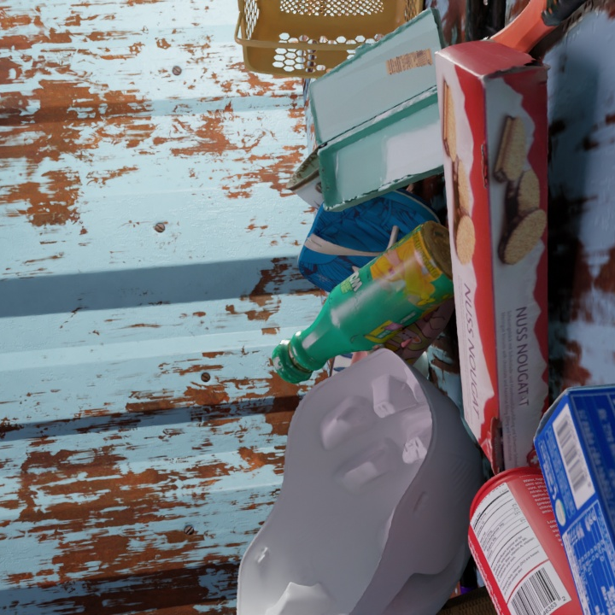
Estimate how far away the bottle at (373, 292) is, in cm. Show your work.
Edges: (277, 374), (449, 251)
True size ≈ 19.3 cm
Size in the image = √((449 − 277)² + (374 − 251)²) = 211 px
Focal length ≈ 780 px
Depth = focal length × true size / size in the image = 780 × 19.3 / 211 = 71.3 cm
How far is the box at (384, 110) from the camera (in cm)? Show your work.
Edges: (436, 10), (327, 209)
True size ≈ 20.9 cm
Size in the image = √((436 − 327)² + (209 − 10)²) = 227 px
Depth = focal length × true size / size in the image = 780 × 20.9 / 227 = 71.8 cm
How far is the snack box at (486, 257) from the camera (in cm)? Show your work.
Edges: (494, 40), (494, 471)
True size ≈ 26.9 cm
Size in the image = 471 − 40 = 431 px
Depth = focal length × true size / size in the image = 780 × 26.9 / 431 = 48.7 cm
